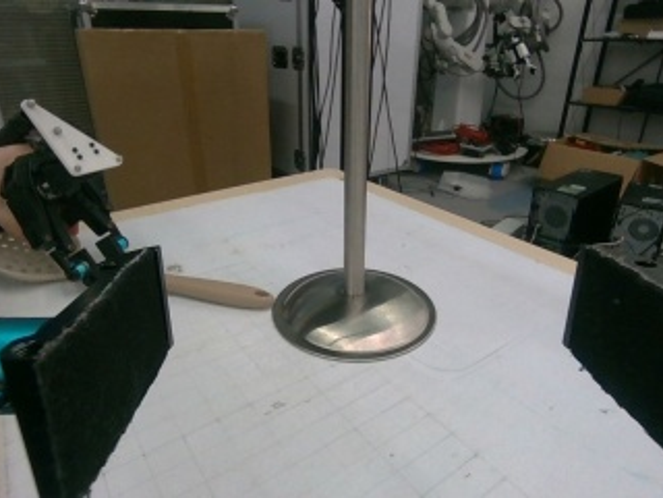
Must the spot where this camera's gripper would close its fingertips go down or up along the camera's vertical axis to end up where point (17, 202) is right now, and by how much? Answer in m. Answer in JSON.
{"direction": "up", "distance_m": 0.049}

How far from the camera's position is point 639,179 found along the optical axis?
224.4 cm

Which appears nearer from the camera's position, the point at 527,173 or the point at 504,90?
the point at 527,173

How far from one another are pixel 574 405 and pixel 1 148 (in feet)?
1.768

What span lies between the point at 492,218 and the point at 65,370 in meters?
2.531

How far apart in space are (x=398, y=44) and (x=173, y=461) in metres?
2.867

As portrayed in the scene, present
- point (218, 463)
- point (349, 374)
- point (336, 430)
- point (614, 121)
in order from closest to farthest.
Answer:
point (218, 463), point (336, 430), point (349, 374), point (614, 121)

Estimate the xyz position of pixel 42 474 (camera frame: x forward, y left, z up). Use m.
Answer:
(0.058, 0.038, -0.030)

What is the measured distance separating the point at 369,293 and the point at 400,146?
2725 millimetres

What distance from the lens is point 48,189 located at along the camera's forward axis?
0.407 m

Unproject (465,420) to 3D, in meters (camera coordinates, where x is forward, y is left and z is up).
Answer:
(0.297, -0.087, -0.112)

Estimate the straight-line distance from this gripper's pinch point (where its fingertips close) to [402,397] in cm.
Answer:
23.0

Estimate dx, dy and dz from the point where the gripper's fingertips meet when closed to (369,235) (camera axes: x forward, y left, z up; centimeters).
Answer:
(45.4, -4.2, 2.3)

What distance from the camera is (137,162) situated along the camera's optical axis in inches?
78.78

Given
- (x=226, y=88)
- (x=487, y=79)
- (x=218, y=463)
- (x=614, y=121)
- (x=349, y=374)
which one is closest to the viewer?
(x=218, y=463)

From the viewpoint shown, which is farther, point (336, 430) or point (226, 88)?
point (226, 88)

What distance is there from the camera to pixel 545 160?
2.713 m

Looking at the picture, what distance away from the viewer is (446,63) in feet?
10.343

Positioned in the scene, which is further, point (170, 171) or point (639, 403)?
point (170, 171)

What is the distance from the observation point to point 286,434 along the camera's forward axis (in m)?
0.285

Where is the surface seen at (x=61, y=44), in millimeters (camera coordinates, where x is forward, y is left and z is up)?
(2257, 1390, 1049)

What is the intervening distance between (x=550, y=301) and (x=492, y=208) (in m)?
2.271

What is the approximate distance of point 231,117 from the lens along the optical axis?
2099 millimetres

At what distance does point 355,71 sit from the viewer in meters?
0.327

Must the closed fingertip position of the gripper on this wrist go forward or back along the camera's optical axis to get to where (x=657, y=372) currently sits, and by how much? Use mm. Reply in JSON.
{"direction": "back", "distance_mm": 42}

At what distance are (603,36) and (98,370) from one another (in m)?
3.587

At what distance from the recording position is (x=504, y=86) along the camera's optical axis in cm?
362.6
